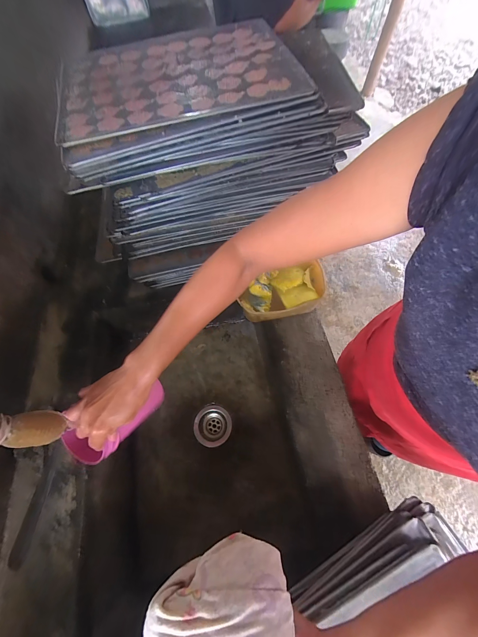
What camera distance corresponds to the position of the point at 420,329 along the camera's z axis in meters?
0.22

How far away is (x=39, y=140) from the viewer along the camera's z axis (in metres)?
0.79

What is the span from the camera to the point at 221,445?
0.71 meters

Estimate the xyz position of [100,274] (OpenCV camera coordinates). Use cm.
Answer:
(-38.6, -12.3, 69.1)

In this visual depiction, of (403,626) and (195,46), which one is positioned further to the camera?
(195,46)

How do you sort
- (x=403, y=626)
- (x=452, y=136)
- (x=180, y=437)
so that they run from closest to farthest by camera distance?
(x=452, y=136) < (x=403, y=626) < (x=180, y=437)

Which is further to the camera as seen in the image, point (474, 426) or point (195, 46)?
point (195, 46)

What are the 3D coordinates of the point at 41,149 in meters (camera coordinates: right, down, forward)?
(-0.633, -0.544, 0.800)

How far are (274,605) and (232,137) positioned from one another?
1.911 feet

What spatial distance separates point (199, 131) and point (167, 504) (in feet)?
2.79

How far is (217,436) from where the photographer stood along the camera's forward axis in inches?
29.27

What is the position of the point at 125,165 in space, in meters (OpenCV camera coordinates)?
(-0.191, -0.258, 0.420)

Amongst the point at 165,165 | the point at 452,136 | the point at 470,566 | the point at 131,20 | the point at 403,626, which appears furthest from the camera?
the point at 131,20

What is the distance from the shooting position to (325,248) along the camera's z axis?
25.2 cm

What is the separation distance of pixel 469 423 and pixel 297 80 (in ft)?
1.90

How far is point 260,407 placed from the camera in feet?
2.41

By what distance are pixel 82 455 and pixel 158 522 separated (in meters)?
0.41

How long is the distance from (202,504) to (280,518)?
205mm

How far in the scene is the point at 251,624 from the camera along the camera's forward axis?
0.543 ft

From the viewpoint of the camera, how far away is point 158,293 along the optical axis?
2.170 feet

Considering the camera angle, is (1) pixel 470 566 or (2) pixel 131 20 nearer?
(1) pixel 470 566

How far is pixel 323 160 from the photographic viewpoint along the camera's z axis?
0.51 metres

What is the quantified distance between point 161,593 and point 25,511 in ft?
1.61
